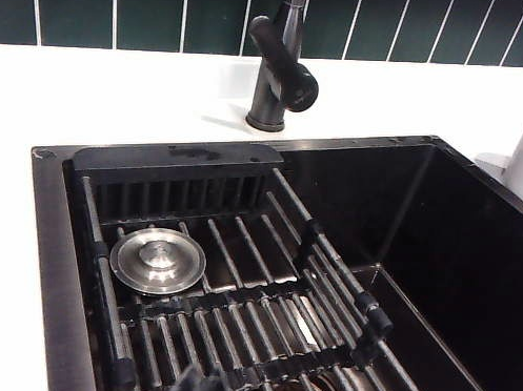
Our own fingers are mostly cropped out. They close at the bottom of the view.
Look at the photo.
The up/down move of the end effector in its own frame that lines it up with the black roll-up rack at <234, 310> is 8 inches down.
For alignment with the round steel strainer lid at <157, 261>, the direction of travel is left.
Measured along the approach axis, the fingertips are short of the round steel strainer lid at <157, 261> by 11 inches.
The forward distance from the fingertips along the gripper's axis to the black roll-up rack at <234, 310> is 10 inches.
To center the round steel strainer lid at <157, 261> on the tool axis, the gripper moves 3 inches to the left and 7 inches down.
